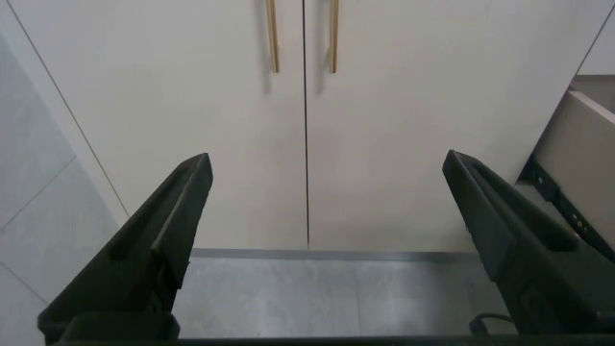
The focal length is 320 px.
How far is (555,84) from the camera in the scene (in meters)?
0.49

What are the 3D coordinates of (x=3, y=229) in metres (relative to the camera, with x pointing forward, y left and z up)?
(0.459, 0.453, -0.078)

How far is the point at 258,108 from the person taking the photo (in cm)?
52.8

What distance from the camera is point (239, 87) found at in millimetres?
504

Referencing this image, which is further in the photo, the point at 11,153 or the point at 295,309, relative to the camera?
the point at 295,309

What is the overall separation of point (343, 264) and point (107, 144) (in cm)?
65.0

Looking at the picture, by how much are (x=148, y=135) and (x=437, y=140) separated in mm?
523

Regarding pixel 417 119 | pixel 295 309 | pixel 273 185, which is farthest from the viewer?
pixel 295 309

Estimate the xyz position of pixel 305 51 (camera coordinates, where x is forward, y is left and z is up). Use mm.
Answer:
(465, 3, 187)

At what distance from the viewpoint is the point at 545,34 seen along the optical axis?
44.0 centimetres

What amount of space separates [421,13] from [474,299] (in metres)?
0.72

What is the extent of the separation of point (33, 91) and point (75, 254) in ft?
0.99

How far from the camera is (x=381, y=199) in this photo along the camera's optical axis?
67.0cm

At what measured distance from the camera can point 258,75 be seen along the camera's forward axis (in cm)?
49.0

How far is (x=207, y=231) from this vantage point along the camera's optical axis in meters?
0.74

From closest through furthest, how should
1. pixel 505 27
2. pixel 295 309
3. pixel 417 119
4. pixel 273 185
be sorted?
pixel 505 27
pixel 417 119
pixel 273 185
pixel 295 309

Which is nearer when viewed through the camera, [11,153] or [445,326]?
[11,153]

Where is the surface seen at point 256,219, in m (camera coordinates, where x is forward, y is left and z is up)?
(0.719, 0.117, -0.097)

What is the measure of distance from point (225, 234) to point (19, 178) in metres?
0.40

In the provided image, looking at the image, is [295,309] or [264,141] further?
[295,309]

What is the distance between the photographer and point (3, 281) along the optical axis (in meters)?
0.46

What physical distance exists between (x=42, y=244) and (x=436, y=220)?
2.519 feet

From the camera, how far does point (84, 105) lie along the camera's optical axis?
523 millimetres
